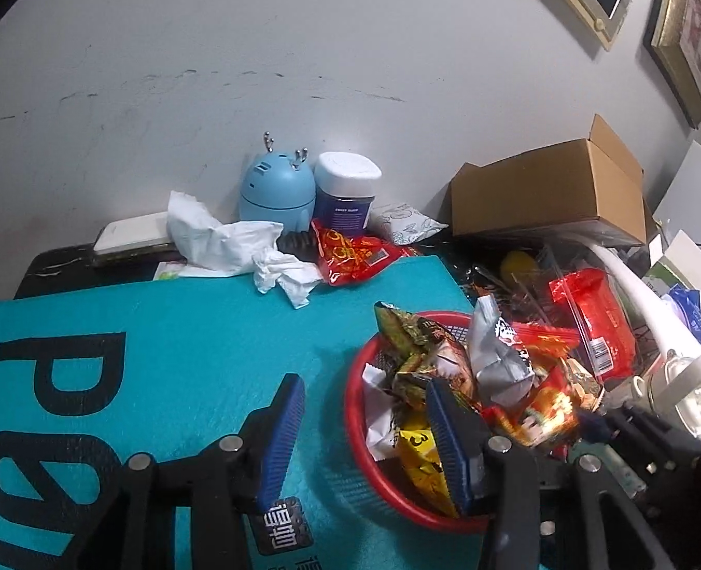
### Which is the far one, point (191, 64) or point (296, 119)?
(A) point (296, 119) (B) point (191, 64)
A

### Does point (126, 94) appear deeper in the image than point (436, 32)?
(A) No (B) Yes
A

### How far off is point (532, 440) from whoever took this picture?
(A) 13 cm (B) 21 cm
A

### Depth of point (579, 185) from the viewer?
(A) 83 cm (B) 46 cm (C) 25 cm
C

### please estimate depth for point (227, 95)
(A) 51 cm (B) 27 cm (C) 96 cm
B

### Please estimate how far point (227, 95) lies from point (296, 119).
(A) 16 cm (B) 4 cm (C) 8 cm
C

